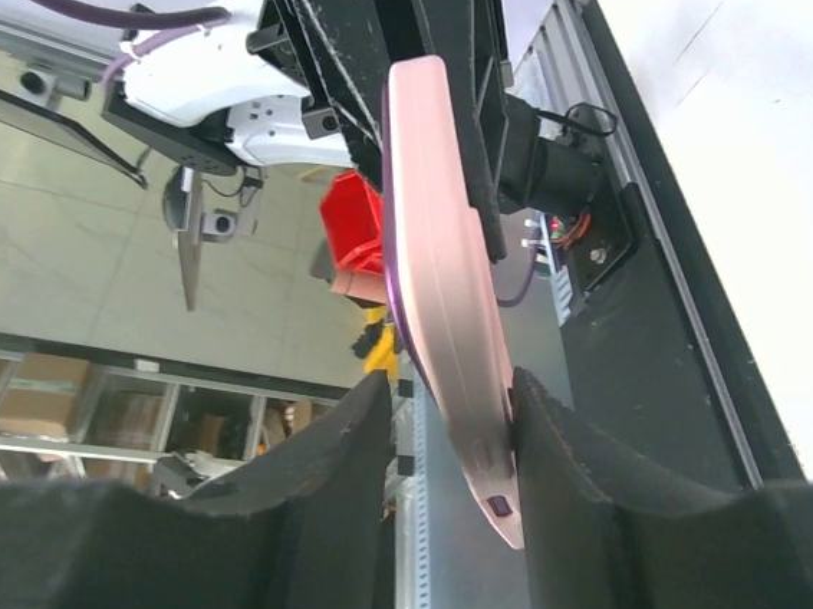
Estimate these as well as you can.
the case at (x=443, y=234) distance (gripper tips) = 5.3 centimeters.
